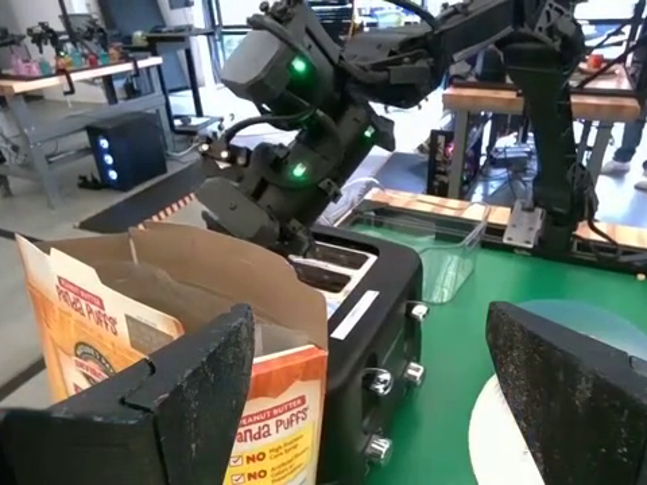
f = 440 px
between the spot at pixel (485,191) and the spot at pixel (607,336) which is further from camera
spot at pixel (485,191)
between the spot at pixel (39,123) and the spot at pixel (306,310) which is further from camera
spot at pixel (39,123)
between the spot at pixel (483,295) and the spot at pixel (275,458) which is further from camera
spot at pixel (483,295)
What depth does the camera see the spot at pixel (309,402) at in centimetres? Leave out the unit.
21.7
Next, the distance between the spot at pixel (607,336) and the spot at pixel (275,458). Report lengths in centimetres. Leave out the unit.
47.4
